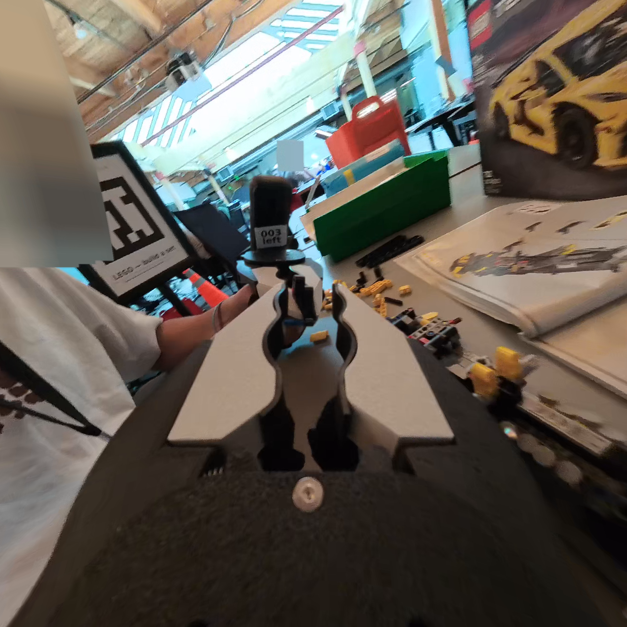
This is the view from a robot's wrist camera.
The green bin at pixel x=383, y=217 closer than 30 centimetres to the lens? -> no
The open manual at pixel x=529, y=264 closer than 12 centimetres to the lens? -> no
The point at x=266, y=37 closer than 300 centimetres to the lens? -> no
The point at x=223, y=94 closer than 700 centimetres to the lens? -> yes
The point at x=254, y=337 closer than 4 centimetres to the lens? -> no
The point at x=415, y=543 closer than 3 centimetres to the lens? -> no
